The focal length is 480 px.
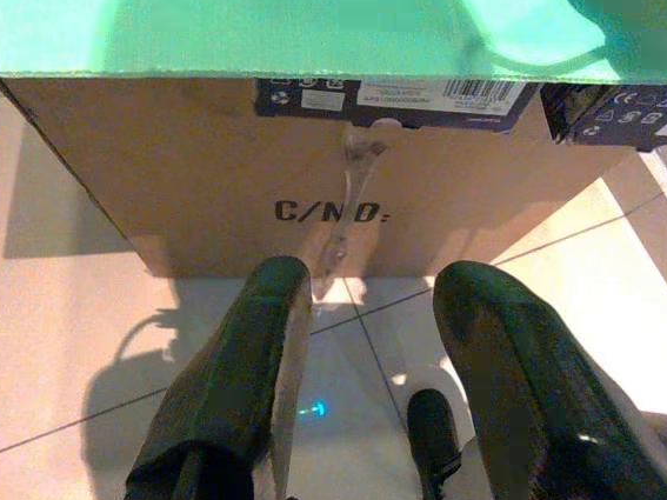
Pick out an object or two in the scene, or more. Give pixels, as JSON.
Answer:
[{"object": "cardboard box", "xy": [198, 181]}]

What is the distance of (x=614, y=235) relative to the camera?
2.521 ft

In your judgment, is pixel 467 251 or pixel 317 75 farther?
pixel 467 251

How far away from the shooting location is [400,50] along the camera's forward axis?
0.188 m

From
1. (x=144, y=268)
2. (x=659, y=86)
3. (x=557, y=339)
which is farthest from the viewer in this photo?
(x=144, y=268)

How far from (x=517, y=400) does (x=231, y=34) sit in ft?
0.542

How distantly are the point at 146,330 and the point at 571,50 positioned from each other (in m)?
0.608

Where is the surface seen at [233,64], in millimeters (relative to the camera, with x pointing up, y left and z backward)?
(70, 37, -178)

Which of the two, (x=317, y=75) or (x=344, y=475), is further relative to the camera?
(x=344, y=475)

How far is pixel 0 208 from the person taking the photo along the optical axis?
68.5cm

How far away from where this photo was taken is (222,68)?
17.7 cm

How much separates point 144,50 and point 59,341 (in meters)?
0.583

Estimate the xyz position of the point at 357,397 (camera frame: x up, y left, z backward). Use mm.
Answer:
(-202, -33, -663)

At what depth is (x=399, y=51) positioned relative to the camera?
0.188 m

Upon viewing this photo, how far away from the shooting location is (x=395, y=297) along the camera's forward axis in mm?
702

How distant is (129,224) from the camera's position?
463 mm

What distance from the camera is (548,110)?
266mm
